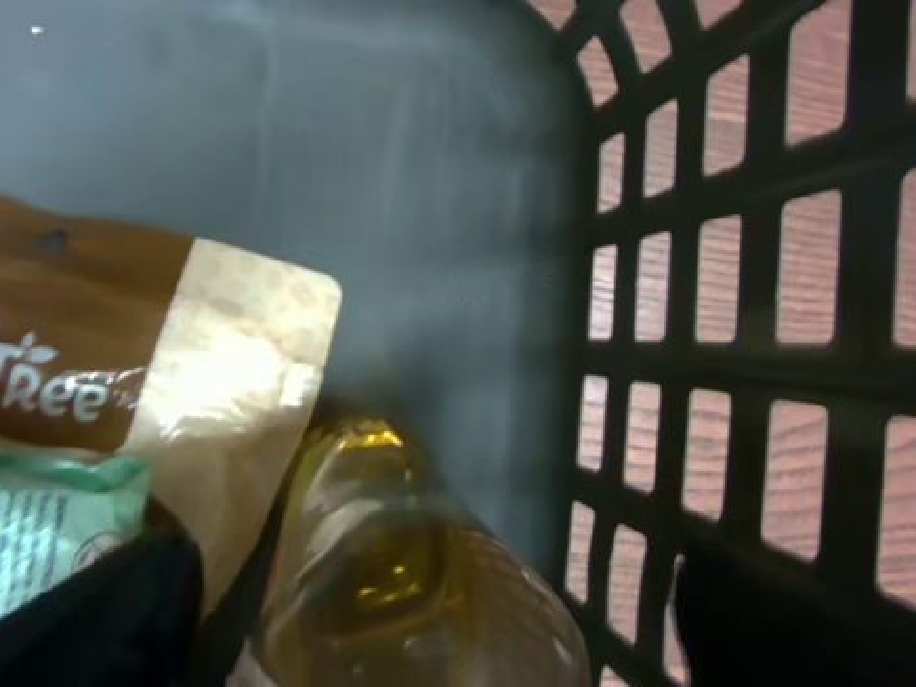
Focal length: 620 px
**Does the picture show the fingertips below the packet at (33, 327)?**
Yes.

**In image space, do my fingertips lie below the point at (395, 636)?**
No.

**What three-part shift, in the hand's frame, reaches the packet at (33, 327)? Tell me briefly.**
0.098 m left, 0.009 m up and 0.068 m forward, gripper frame.

